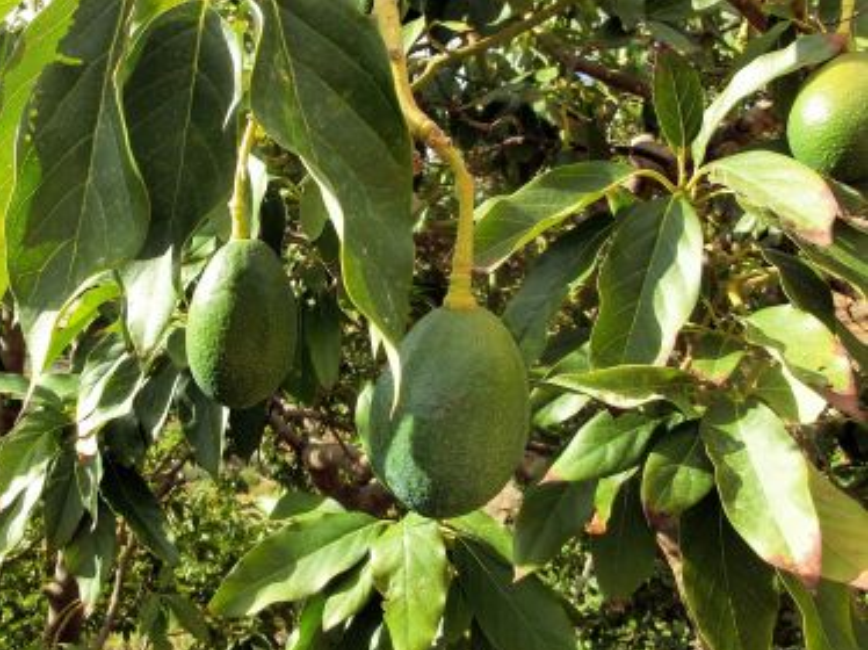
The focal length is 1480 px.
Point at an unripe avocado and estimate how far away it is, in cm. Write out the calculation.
Location: (449, 414)
Opposite edges: (423, 514), (479, 307)
Span in the image = √((479 - 423)² + (514 - 307)²) = 214 px
Actual span ≈ 10.3 cm
Distance = focal length × actual span / span in the image = 1480 × 10.3 / 214 = 71.2 cm
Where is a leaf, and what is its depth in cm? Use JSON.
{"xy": [335, 112], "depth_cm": 65.1}
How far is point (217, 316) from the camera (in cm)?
78.3
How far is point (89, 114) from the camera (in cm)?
71.6
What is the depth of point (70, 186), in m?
0.704
